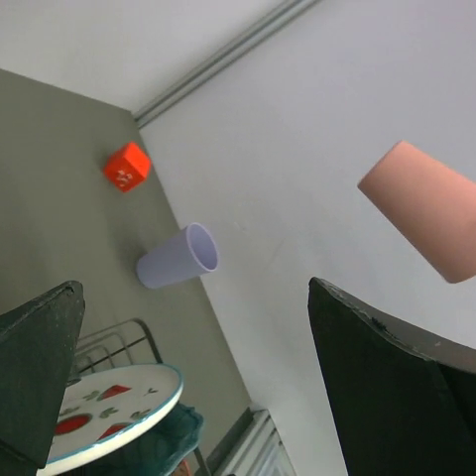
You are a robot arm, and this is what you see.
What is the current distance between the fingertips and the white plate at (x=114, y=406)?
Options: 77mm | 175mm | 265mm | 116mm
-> 265mm
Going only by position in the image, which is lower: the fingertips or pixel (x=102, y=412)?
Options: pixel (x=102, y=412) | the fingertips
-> pixel (x=102, y=412)
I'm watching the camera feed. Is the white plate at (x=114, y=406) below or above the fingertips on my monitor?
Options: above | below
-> below
